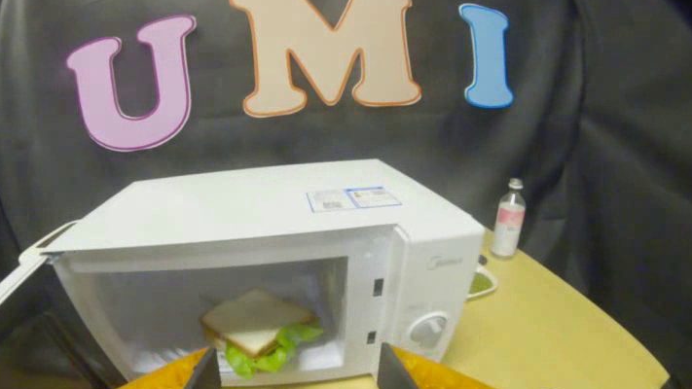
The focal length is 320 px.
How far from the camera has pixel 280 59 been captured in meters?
0.524

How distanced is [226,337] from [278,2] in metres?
0.632

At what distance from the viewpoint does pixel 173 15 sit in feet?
1.447

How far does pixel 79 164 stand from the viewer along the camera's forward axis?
0.484m

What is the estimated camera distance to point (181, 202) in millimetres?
319

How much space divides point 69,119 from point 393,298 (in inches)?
27.83

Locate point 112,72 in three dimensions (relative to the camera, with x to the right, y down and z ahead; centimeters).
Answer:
(-44.3, -29.9, 44.6)

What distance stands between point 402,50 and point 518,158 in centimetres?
43.8

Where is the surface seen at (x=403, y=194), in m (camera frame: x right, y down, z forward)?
(0.063, -0.001, 0.336)

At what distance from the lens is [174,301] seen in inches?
15.78

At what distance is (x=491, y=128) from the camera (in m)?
0.700

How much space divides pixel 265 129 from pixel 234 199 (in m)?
0.288

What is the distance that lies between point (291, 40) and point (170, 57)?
9.14 inches

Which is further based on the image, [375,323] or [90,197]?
[90,197]

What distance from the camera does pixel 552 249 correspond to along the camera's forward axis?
871 millimetres

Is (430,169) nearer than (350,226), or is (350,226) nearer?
(350,226)

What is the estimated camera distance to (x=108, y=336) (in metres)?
0.235

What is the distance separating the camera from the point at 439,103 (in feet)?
2.104

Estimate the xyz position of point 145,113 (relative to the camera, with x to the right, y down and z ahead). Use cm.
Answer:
(-37.9, -19.4, 49.9)

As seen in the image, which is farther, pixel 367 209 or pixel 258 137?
pixel 258 137

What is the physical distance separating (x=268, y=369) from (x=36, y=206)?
0.719 meters
